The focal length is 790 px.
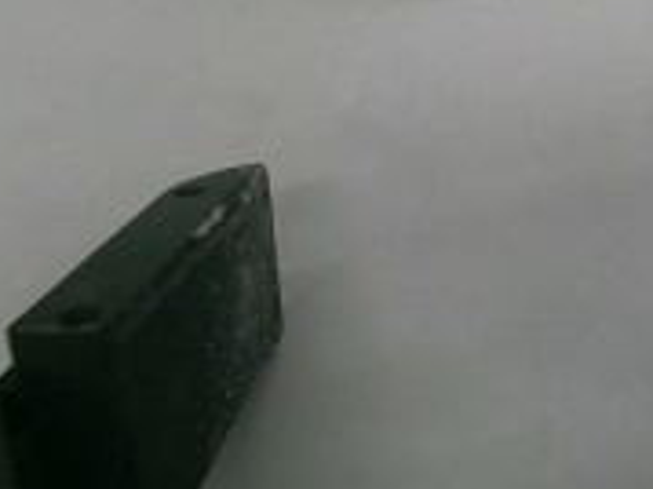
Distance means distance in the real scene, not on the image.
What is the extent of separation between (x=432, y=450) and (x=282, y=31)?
0.068 meters

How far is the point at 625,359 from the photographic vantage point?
0.311 feet

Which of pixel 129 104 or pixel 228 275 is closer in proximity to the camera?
pixel 228 275

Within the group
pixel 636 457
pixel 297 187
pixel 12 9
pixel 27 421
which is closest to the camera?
pixel 27 421

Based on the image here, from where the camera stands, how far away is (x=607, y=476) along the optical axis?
0.090 meters

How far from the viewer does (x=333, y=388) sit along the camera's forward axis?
0.102m

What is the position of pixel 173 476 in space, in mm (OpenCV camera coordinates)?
(-12, 20, 74)

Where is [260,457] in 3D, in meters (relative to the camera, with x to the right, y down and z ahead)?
(-0.007, 0.025, 0.100)

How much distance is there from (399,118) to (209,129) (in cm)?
2.8

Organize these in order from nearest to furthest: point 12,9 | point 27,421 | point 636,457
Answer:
point 27,421 < point 636,457 < point 12,9

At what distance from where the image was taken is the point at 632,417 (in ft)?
0.302

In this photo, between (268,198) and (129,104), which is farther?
(129,104)

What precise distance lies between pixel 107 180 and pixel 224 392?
5.0cm

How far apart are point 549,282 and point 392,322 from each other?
0.069ft

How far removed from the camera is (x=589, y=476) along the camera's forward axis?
0.297 feet

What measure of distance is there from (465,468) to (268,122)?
0.186 ft

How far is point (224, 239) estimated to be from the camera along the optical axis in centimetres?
8.2

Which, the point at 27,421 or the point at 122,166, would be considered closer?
the point at 27,421

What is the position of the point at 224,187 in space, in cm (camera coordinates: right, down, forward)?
(-1.0, -0.6, 8.7)

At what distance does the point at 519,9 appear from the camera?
0.119 m

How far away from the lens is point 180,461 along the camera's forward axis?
0.075 meters

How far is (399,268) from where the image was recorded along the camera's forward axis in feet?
0.348
